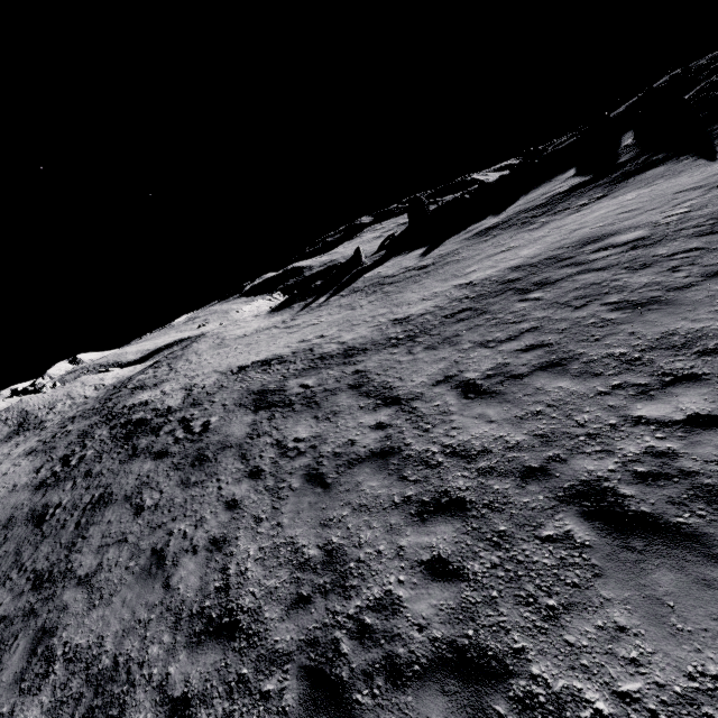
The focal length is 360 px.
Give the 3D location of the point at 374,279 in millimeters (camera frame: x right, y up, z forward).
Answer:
(1391, 7263, 32969)

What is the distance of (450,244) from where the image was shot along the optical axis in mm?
31344

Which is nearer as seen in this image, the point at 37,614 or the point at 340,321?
the point at 37,614

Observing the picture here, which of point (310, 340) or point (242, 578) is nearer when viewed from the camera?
point (242, 578)

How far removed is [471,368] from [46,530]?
579 inches

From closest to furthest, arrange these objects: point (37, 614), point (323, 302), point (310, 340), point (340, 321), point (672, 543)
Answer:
point (672, 543) < point (37, 614) < point (310, 340) < point (340, 321) < point (323, 302)

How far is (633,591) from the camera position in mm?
3676

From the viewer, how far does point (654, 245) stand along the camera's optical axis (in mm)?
10531

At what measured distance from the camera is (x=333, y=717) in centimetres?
403

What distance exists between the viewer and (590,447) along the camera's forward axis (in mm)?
5410

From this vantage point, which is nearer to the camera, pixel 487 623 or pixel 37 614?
pixel 487 623

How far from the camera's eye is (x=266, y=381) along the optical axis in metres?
16.3

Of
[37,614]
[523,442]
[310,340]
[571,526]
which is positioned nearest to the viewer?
[571,526]

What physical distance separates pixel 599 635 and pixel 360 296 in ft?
83.6

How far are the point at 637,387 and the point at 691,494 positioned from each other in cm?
225

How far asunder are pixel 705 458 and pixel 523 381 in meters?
3.41

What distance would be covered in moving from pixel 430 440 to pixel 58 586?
395 inches

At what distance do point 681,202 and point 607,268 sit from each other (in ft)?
17.8

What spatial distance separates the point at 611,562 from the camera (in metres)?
3.99

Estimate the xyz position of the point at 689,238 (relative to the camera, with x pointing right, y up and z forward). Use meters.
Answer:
(9.06, 3.31, 9.84)

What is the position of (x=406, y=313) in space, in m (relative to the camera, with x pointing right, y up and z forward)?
(2.28, 2.17, 17.14)

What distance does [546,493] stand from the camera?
5.11 metres

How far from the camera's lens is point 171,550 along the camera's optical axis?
27.2 feet
